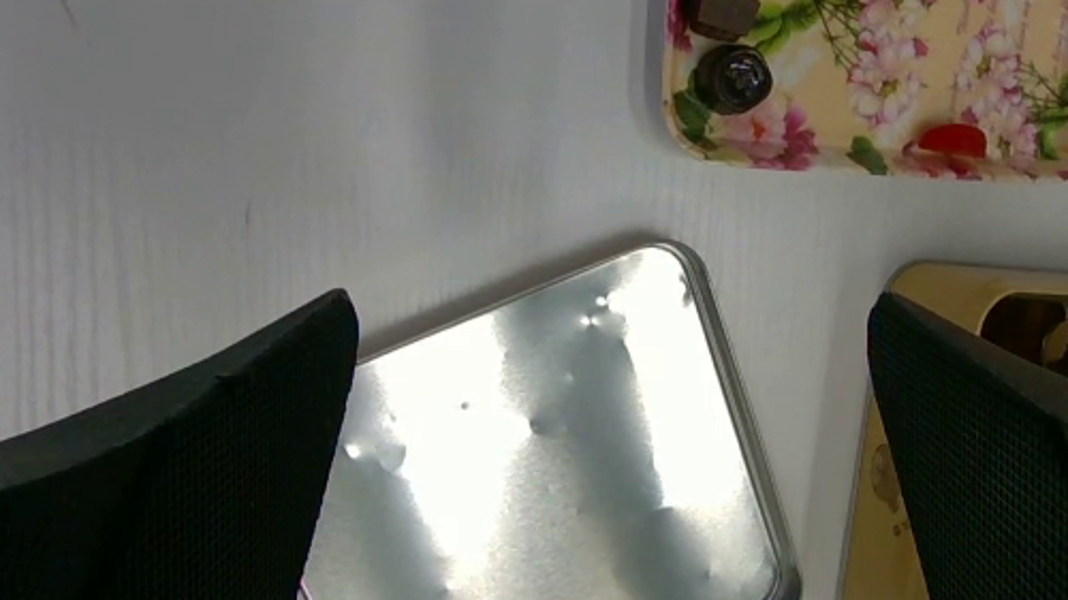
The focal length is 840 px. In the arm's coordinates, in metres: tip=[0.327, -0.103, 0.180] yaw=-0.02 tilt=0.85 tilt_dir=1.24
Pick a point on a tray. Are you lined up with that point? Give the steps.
Tray: at (949, 5)
Spot straight below the gripper: (467, 232)
Error right in the image ~ 0.205 m
Error up in the image ~ 0.091 m
Image right, in the arm's axes = (cos(yaw), sin(yaw)) = (cos(-0.02), sin(-0.02)) = (1.000, -0.020)
Image up, in the arm's axes = (-sin(yaw), cos(yaw)) = (0.020, 1.000)
Move = error right * image right + error up * image up = 0.205 * (1.000, -0.020) + 0.091 * (0.020, 1.000) = (0.207, 0.087) m
New position = tip + move = (0.327, -0.103) + (0.207, 0.087) = (0.534, -0.016) m
Length of the move = sqrt(0.207**2 + 0.087**2) = 0.225 m
Lined up (within 0.02 m)? 0.225 >= 0.02, so no
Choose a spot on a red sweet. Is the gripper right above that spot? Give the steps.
Red sweet: at (957, 139)
Spot straight below the gripper: (467, 232)
Error right in the image ~ 0.208 m
Error up in the image ~ 0.033 m
Image right, in the arm's axes = (cos(yaw), sin(yaw)) = (cos(-0.02), sin(-0.02)) = (1.000, -0.020)
Image up, in the arm's axes = (-sin(yaw), cos(yaw)) = (0.020, 1.000)
Move = error right * image right + error up * image up = 0.208 * (1.000, -0.020) + 0.033 * (0.020, 1.000) = (0.209, 0.029) m
New position = tip + move = (0.327, -0.103) + (0.209, 0.029) = (0.536, -0.074) m
Length of the move = sqrt(0.209**2 + 0.029**2) = 0.211 m
Lined up (within 0.02 m)? 0.211 >= 0.02, so no
